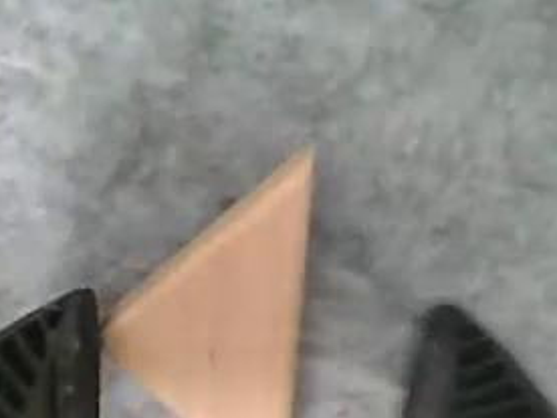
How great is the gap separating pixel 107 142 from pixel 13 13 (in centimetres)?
2.0

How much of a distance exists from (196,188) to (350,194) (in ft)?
0.064

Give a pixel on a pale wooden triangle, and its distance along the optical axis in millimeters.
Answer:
(229, 334), 116 millimeters

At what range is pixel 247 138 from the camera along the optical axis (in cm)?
11.6

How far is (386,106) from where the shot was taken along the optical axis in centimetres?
11.6

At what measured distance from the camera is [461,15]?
0.372 ft

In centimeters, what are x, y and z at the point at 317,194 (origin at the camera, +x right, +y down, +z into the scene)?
(0.5, -0.2, 11.9)

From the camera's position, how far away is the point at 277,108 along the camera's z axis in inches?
4.54

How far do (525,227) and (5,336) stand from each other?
0.217 feet

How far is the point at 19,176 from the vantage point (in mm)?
115

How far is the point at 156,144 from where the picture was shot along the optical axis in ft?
0.379

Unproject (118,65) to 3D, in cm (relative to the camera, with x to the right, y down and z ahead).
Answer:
(-2.0, -1.8, 11.2)

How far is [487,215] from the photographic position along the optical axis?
0.398ft

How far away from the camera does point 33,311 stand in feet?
0.397

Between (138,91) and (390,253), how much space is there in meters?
0.039
